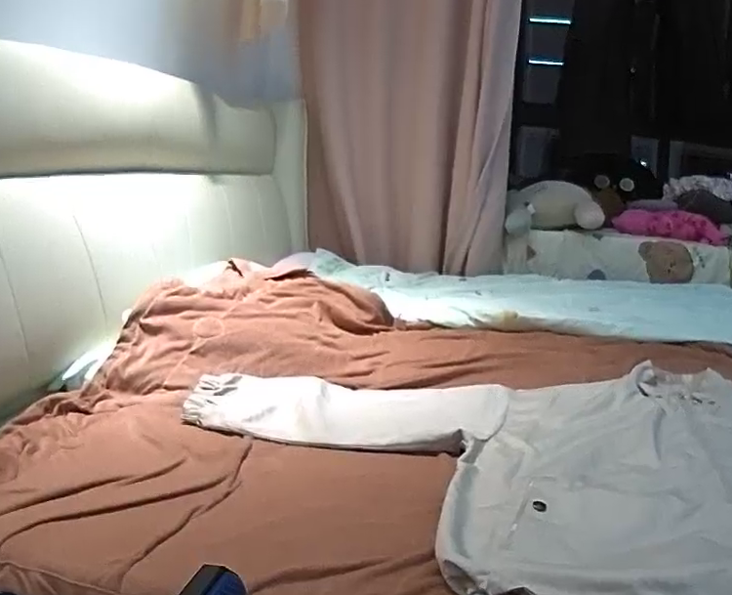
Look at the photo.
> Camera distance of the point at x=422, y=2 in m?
roughly 1.92 m
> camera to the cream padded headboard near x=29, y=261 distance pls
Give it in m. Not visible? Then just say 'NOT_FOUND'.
roughly 0.95 m
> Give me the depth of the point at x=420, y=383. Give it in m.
roughly 1.02 m
